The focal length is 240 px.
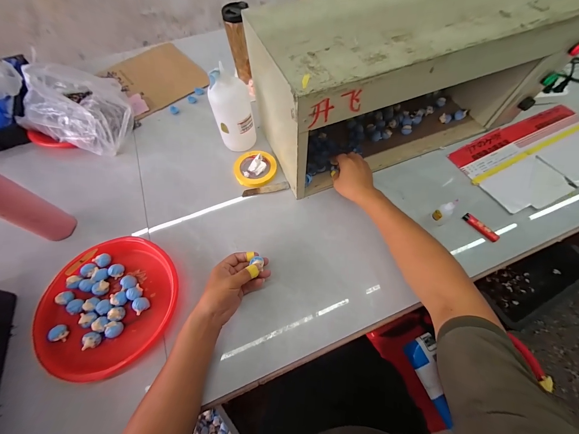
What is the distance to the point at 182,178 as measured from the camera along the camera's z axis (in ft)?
2.10

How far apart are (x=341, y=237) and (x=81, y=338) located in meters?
0.52

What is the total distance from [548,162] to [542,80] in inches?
7.77

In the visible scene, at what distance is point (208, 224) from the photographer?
1.886ft

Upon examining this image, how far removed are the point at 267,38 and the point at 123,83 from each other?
0.66m

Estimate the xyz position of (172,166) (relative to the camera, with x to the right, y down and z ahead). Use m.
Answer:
(-0.317, -0.137, 0.656)

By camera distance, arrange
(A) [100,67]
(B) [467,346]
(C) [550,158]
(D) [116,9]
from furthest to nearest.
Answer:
(D) [116,9] → (A) [100,67] → (C) [550,158] → (B) [467,346]

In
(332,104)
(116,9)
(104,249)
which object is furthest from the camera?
(116,9)

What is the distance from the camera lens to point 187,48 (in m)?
0.86

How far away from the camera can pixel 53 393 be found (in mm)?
414

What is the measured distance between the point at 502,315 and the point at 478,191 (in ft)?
1.50

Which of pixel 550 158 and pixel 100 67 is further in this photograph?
pixel 100 67

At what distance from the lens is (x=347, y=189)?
528mm

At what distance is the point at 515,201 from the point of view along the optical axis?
0.56 m

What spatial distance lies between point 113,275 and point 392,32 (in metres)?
0.70

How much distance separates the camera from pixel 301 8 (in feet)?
1.53

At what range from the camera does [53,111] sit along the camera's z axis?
634mm

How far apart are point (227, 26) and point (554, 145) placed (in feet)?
2.98

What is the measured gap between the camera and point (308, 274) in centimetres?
51.8

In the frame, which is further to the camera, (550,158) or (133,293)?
(550,158)

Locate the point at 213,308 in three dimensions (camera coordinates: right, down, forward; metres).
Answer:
(-0.128, 0.155, 0.412)

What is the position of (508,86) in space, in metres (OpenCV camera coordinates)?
(0.516, -0.309, 0.575)

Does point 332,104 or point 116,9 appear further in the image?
point 116,9
